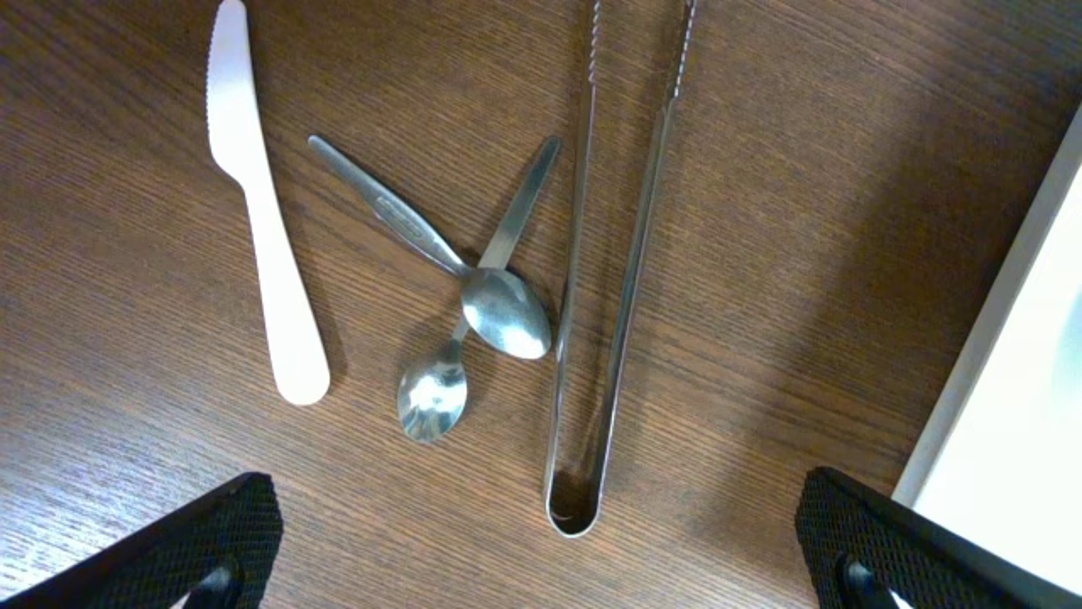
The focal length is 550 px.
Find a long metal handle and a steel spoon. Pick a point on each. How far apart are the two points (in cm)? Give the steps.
Long metal handle: at (393, 210), depth ~ 23.0 cm
Steel spoon: at (501, 305), depth ~ 22.1 cm
Gap in the image plane ~ 6.1 cm
Depth gap = 23.0 - 22.1 = 0.9 cm
Straight-line distance = sqrt(gap in the image plane**2 + depth gap**2) = sqrt(6.1**2 + 0.9**2) = 6.2 cm
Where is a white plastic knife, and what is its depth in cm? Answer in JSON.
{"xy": [298, 357], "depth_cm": 22.4}
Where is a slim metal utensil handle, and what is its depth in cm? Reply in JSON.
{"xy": [572, 525], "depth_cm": 23.0}
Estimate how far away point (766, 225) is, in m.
0.238
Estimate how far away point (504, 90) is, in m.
0.235
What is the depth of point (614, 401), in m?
0.231
